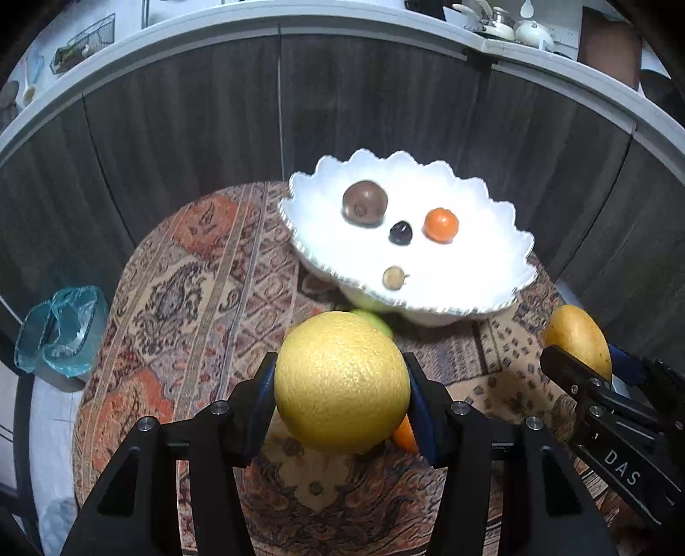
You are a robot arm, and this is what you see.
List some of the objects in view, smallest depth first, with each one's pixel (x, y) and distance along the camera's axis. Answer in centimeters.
- orange fruit: [403, 437], 15.3 cm
- green fruit: [373, 319], 19.4 cm
- small beige fruit: [394, 278], 24.9 cm
- white scalloped bowl: [391, 266], 25.4 cm
- dark purple fruit: [400, 233], 29.1 cm
- brown round fruit: [365, 202], 29.2 cm
- orange fruit: [441, 225], 29.4 cm

